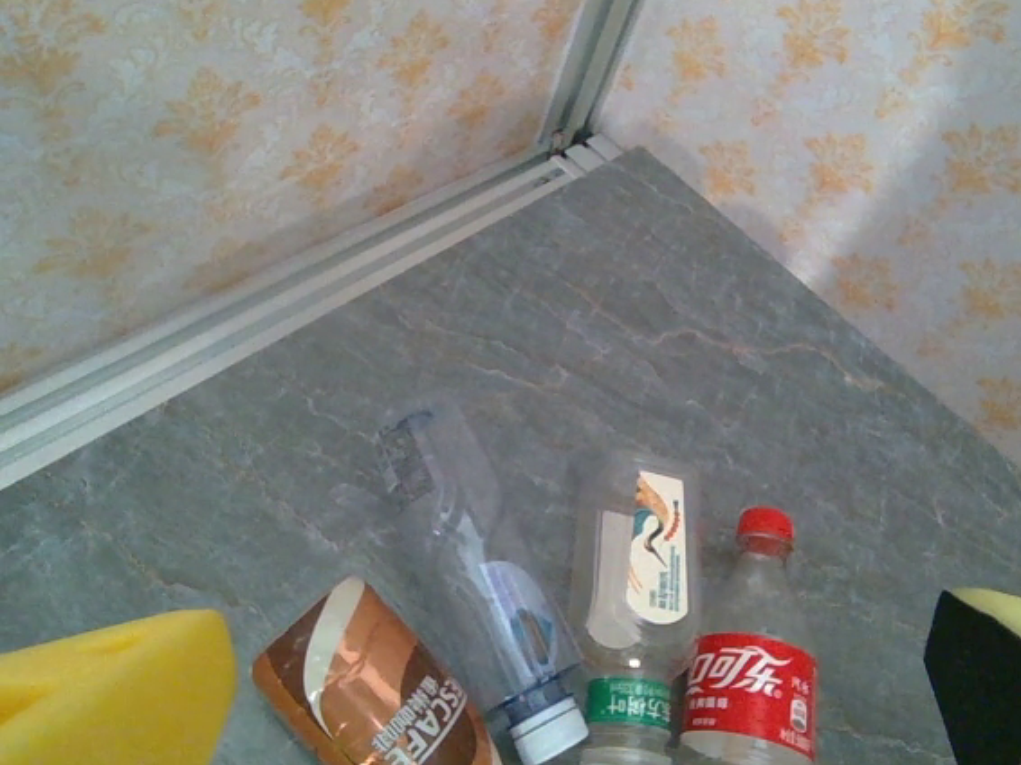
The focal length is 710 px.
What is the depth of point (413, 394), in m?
0.42
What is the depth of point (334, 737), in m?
0.27
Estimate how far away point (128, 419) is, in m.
0.37
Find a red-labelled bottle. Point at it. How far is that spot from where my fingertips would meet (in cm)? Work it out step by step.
Where the fingertips would meet: pixel (577, 628), depth ≈ 9.4 cm
Red-labelled bottle: pixel (751, 690), depth ≈ 32.5 cm
Forward = object depth - fingertip depth = 32.5 - 9.4 = 23.1 cm
Right of the fingertips ≈ 8.3 cm
Down from the fingertips ≈ 11.4 cm
Distance = √(forward² + right² + down²) = √(23.1² + 8.3² + 11.4²) = 27.1 cm
